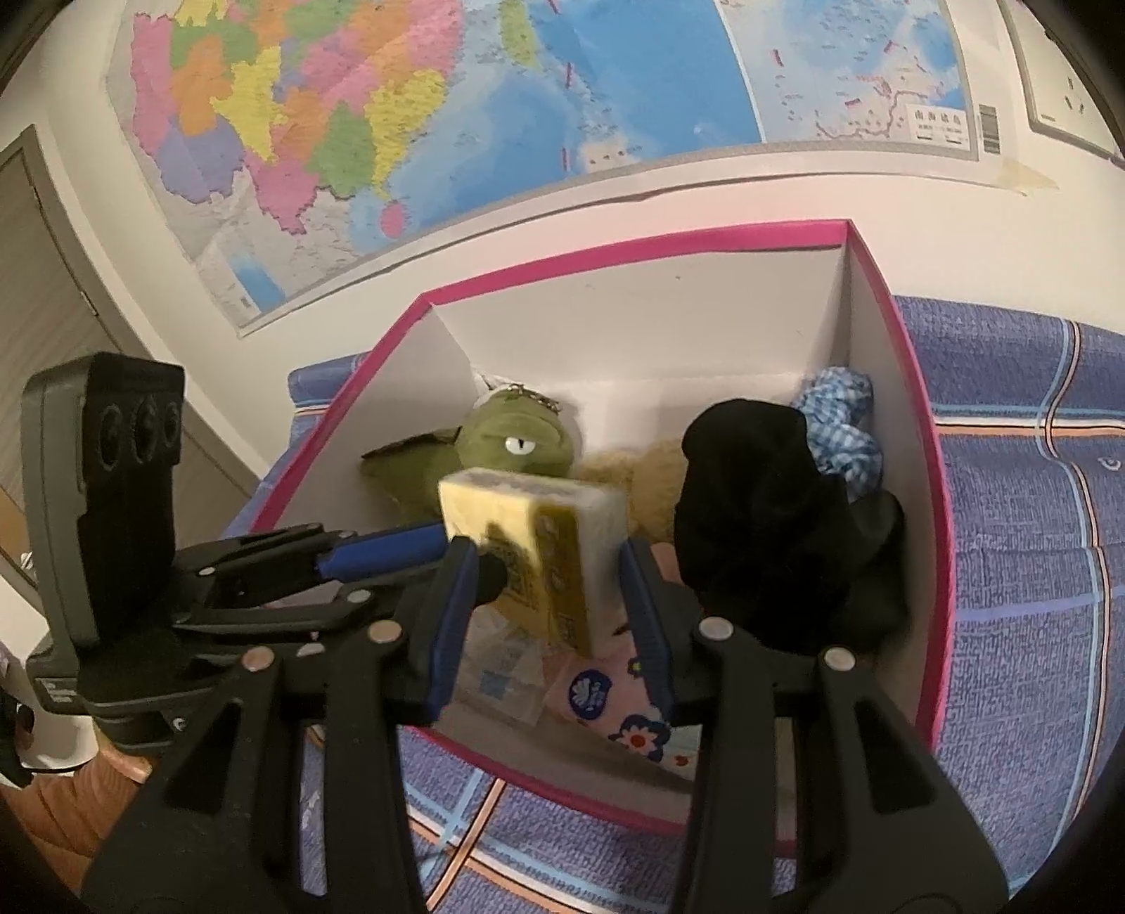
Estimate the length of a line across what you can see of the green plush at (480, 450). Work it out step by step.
Actual size: about 11.2 cm
Edges: (379, 485), (561, 423)
Apparent size = sqrt((561 - 379)^2 + (485 - 423)^2) = 192 px
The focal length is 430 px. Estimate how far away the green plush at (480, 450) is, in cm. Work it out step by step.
Distance = focal length * actual size / apparent size = 430 * 11.2 / 192 = 25.1 cm
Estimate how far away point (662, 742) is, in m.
0.12
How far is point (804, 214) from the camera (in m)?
0.17
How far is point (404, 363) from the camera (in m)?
0.30
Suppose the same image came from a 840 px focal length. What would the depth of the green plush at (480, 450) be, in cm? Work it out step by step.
Distance = focal length * actual size / apparent size = 840 * 11.2 / 192 = 49.0 cm
